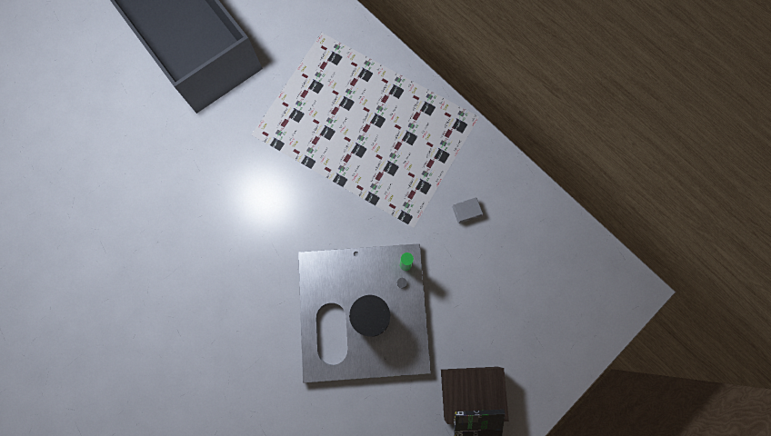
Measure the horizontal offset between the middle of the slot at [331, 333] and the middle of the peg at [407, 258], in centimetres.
14.5 cm.
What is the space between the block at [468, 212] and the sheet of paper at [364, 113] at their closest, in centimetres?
3.4 cm.
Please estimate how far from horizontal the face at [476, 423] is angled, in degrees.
45°.
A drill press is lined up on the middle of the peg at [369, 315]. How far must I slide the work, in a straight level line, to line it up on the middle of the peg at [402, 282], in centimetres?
6.6 cm.
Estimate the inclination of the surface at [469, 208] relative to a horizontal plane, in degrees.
0°.
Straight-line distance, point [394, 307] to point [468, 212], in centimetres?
18.1 cm.
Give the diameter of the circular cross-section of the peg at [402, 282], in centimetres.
1.5 cm.
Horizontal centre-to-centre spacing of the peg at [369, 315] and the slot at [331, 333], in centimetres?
6.0 cm.
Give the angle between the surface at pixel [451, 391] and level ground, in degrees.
0°.
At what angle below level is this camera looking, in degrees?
77°.
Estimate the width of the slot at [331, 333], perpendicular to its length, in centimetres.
4.3 cm.
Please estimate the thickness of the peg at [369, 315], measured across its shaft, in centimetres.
5.4 cm.
